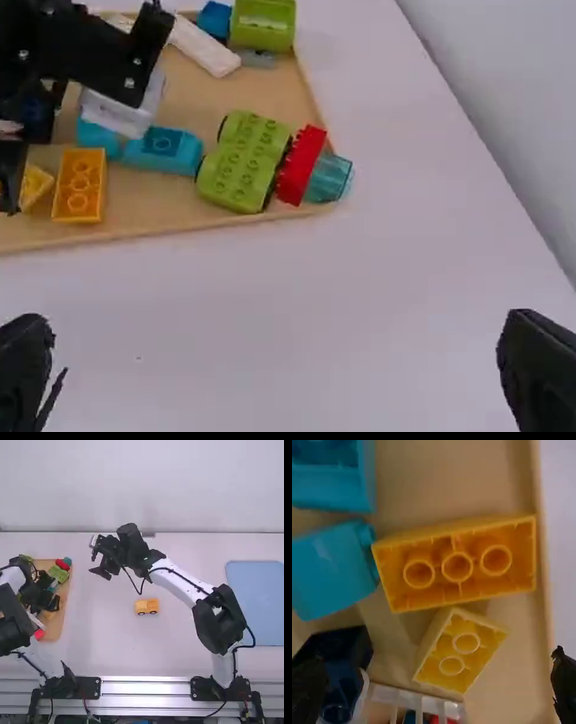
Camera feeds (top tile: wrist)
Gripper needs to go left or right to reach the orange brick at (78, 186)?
That's left.
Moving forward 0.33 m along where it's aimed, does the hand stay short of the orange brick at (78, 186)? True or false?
false
